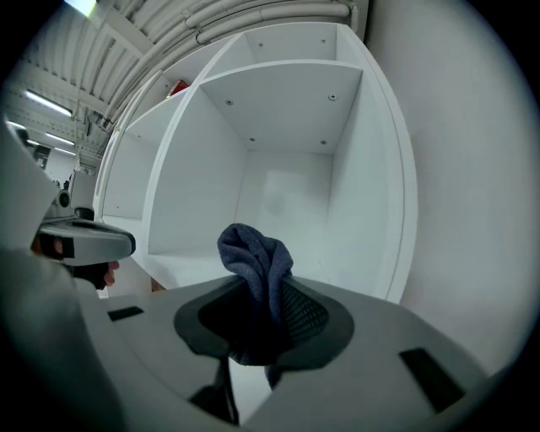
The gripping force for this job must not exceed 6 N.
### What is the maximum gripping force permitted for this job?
The maximum permitted gripping force is 6 N.

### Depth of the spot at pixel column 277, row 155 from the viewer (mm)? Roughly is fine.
around 356 millimetres

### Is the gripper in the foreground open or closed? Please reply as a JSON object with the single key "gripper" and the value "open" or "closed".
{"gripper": "closed"}

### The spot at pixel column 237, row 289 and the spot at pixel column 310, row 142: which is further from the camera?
the spot at pixel column 310, row 142

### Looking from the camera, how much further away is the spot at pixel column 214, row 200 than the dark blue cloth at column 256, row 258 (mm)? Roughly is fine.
around 165 millimetres

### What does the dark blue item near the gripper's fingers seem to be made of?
It seems to be made of soft fabric.

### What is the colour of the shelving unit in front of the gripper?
White

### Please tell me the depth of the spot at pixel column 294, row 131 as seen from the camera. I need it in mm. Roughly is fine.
around 258 millimetres

